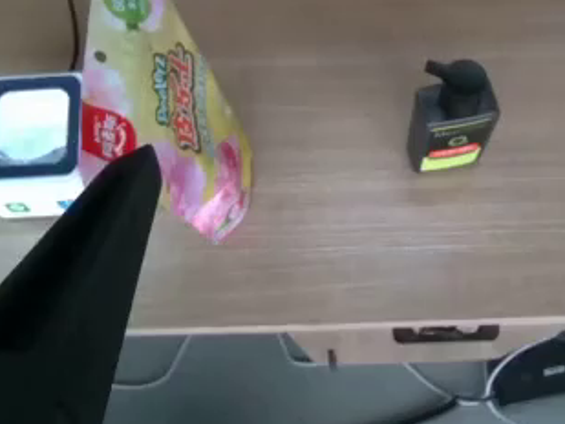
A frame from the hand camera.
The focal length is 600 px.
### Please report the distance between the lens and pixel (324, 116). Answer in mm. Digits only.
551

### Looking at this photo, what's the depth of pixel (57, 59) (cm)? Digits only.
59.1

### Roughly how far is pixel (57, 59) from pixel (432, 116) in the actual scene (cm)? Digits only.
36.3

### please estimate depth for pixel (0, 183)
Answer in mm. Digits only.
499

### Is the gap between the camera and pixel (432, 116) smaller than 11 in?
No.

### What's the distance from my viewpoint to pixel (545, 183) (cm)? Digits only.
51.3

